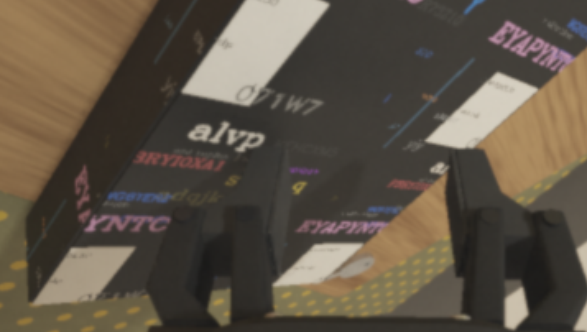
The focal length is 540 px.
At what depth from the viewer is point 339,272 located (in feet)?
1.15

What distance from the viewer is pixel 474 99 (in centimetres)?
17.7

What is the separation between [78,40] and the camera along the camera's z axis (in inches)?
5.89

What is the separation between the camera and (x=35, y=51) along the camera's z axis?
0.15m
